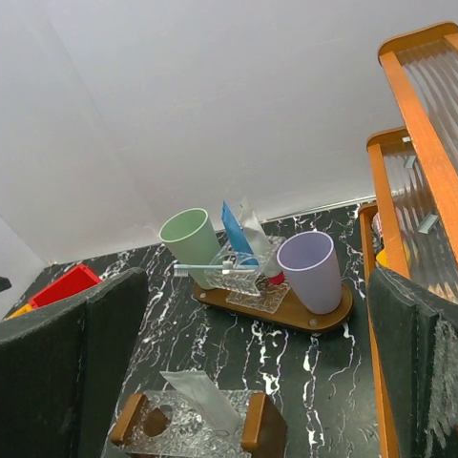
If the fingers spread to 50 mm, is the lilac cup @ 309,248 narrow enough for them? Return a boolean.
false

For the green cup @ 193,221, the stationary target, which direction must the wooden tray @ 292,314 be moved horizontally in the image?
left

Would a person carrying the lilac cup @ 309,248 over to the green cup @ 193,221 have to move it toward the right or the left side of the photo?
left

To get the green cup @ 193,221 to the wooden tray @ 292,314, which way does it have to go in the frame: down or up?
down

